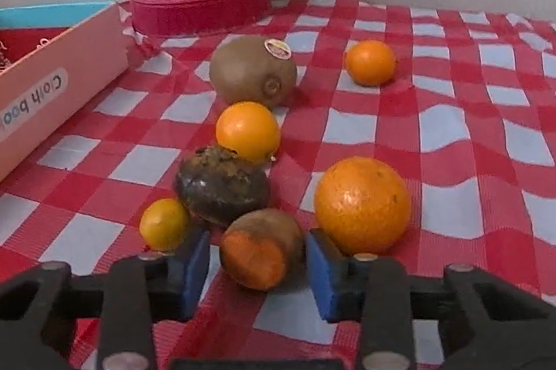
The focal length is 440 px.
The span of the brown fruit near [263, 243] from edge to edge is 32 millimeters.
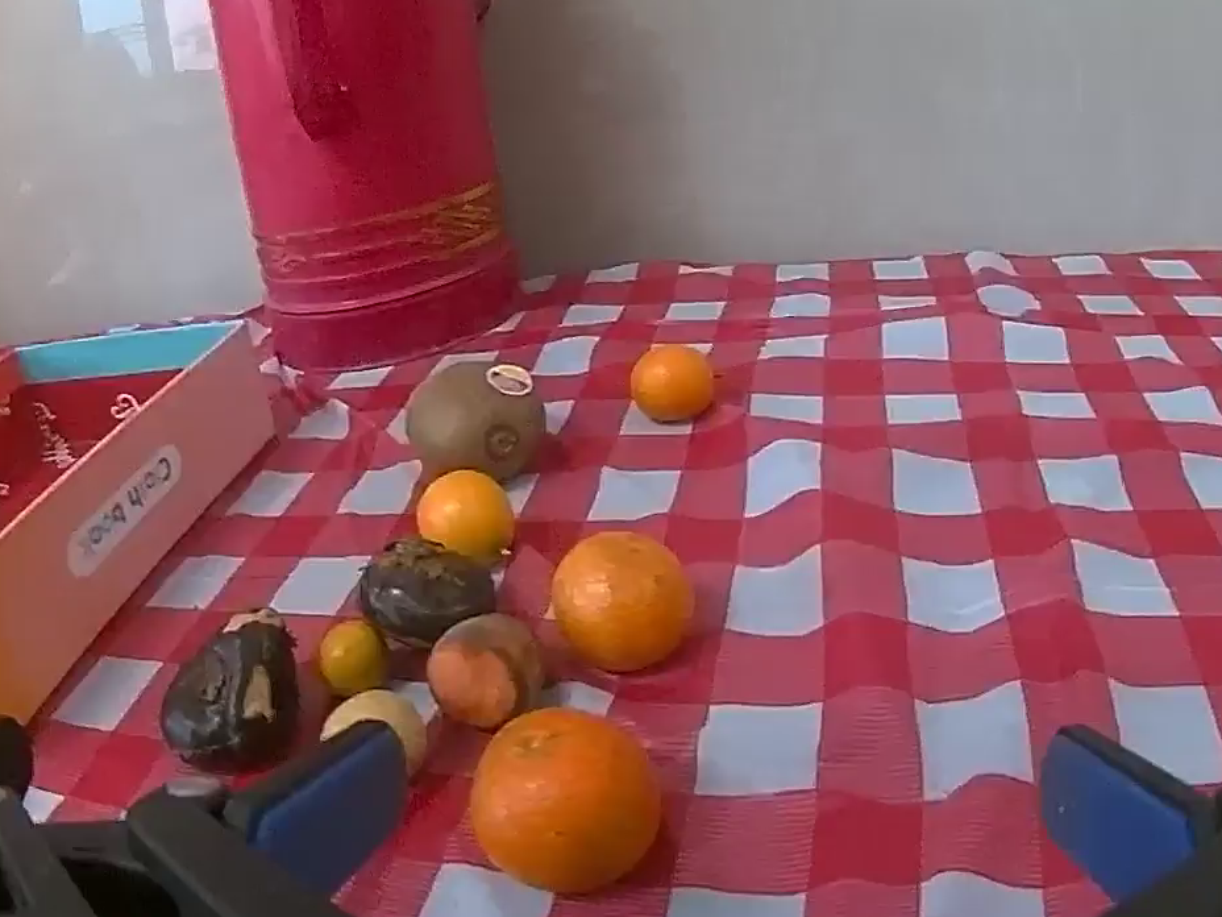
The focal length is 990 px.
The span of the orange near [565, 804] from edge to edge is 43 millimeters.
